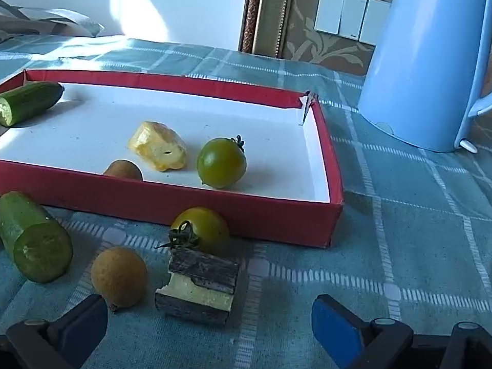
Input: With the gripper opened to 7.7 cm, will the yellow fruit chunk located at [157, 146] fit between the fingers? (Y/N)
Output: Y
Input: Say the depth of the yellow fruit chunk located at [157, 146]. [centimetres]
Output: 28.0 cm
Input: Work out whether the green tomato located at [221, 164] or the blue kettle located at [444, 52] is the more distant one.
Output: the blue kettle
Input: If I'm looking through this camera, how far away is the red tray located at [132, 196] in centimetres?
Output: 22.8 cm
